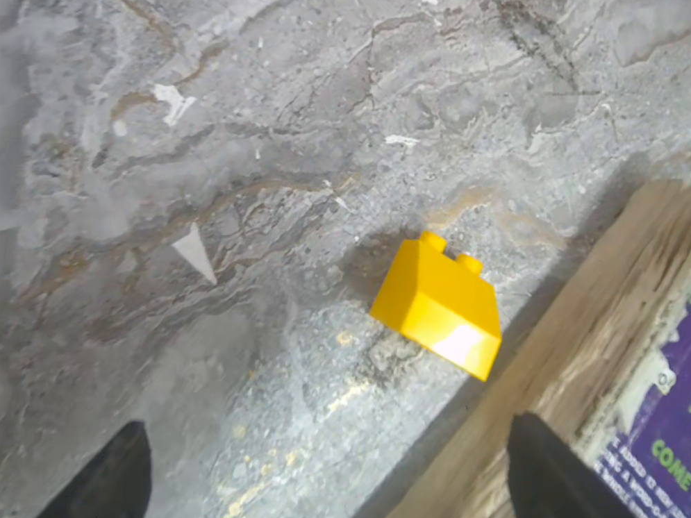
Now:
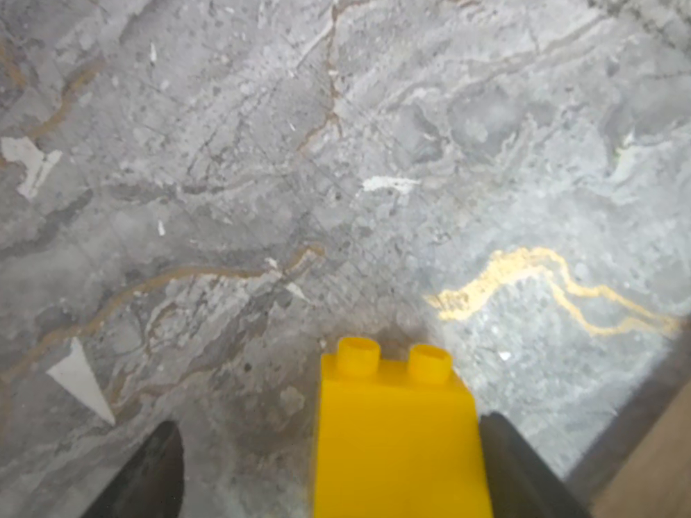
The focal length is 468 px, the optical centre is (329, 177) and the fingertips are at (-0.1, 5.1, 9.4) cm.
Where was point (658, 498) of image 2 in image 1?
[553, 337]
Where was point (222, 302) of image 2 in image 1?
[294, 206]
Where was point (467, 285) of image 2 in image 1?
[445, 208]
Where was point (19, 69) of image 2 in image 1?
[171, 41]
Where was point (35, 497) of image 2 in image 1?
[155, 334]
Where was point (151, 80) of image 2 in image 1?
[257, 59]
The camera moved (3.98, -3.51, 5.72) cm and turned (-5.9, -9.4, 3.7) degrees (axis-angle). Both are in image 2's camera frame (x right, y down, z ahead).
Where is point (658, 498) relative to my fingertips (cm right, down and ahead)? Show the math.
Match in image 1: (553, 337)
Lens distortion: small
Without the rotation = (553, 337) rotated by (5.9, 9.4, -3.7) degrees = (657, 280)
Parallax in y = 280 − 498 = -218 px
Pixels from centre = 280 − 177 = 103 px
Depth = (focal length × move down − pixels from centre × move ahead) / parallax = (468 × (-3.51) − 103 × 5.72) / (-218) = (-1642.68 − 589.16) / (-218) = -2231.84 / (-218) = 10.2 cm
Right of the camera ≈ 7.2 cm
Down from the camera ≈ 6.6 cm
Offset = (right, down, depth) − fingertips = (7.2, 6.6, 10.2) − (-0.1, 5.1, 9.4) = (7.3, 1.5, 0.8) cm
Between the fingers? no
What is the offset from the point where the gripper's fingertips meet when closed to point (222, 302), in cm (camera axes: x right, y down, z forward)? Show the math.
Match in image 1: (294, 206)
Lens distortion: small
Without the rotation = (294, 206) rotated by (5.9, 9.4, -3.7) degrees = (371, 157)
Parallax in x = 371 − 222 = 149 px
Pixels from centre = 371 − 329 = 42 px
Depth = (focal length × move right − pixels from centre × move ahead) / parallax = (468 × 3.98 − 42 × 5.72) / 149 = (1862.64 − 240.24) / 149 = 1622.4 / 149 = 10.9 cm
Right of the camera ≈ -2.5 cm
Down from the camera ≈ 2.7 cm
Offset = (right, down, depth) − fingertips = (-2.5, 2.7, 10.9) − (-0.1, 5.1, 9.4) = (-2.4, -2.4, 1.5) cm
Between the fingers? no
